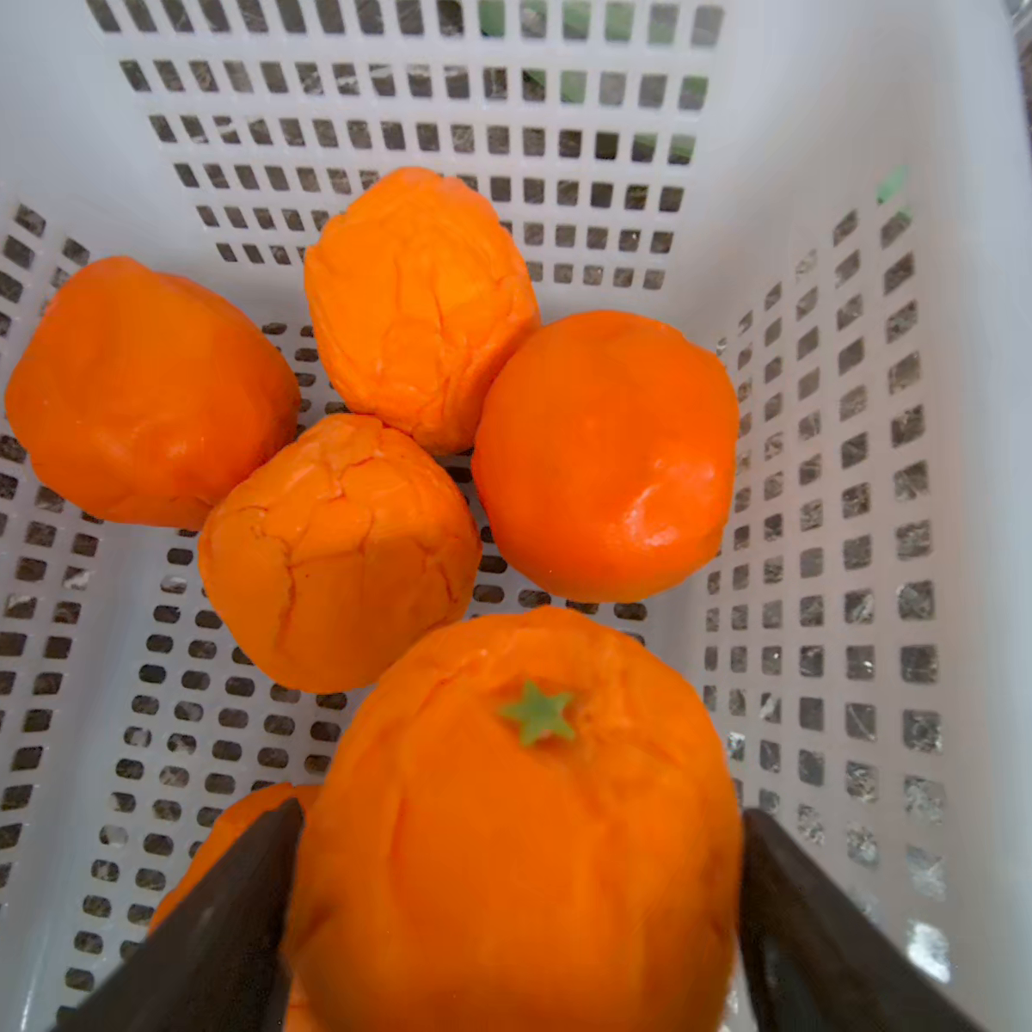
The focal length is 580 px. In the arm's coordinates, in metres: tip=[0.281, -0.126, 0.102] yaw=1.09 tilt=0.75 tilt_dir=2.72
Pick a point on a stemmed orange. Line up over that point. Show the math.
Stemmed orange: at (521, 785)
Going straight down, the gripper lands at: (510, 839)
Error right in the image ≈ 0.002 m
Error up in the image ≈ 0.011 m
Image right, in the arm's axes = (cos(yaw), sin(yaw)) = (cos(1.09), sin(1.09)) = (0.462, 0.887)
Image up, in the arm's axes = (-sin(yaw), cos(yaw)) = (-0.887, 0.462)
Move = error right · image right + error up · image up = 0.002 · (0.462, 0.887) + 0.011 · (-0.887, 0.462) = (-0.009, 0.007) m
Goal = tip + move = (0.281, -0.126) + (-0.009, 0.007) = (0.272, -0.119) m
Length of the move = √((-0.009)² + 0.007²) = 0.011 m
Lined up already (within 0.02 m)? 0.011 < 0.02, so yes
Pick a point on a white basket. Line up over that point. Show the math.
White basket: at (853, 134)
Going straight down, the gripper lands at: (510, 839)
Error right in the image ≈ 0.081 m
Error up in the image ≈ 0.140 m
Image right, in the arm's axes = (cos(yaw), sin(yaw)) = (cos(1.09), sin(1.09)) = (0.462, 0.887)
Image up, in the arm's axes = (-sin(yaw), cos(yaw)) = (-0.887, 0.462)
Move = error right · image right + error up · image up = 0.081 · (0.462, 0.887) + 0.140 · (-0.887, 0.462) = (-0.087, 0.137) m
Goal = tip + move = (0.281, -0.126) + (-0.087, 0.137) = (0.194, 0.011) m
Length of the move = √((-0.087)² + 0.137²) = 0.162 m
Lined up already (within 0.02 m)? 0.162 ≥ 0.02, so no
